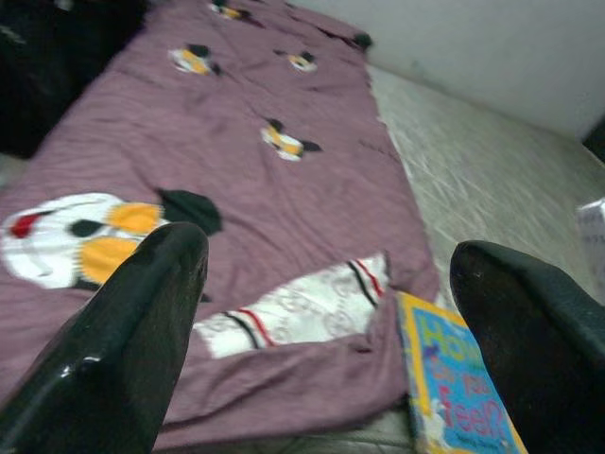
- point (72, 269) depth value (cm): 40.6
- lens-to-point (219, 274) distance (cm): 47.5
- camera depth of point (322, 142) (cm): 82.7
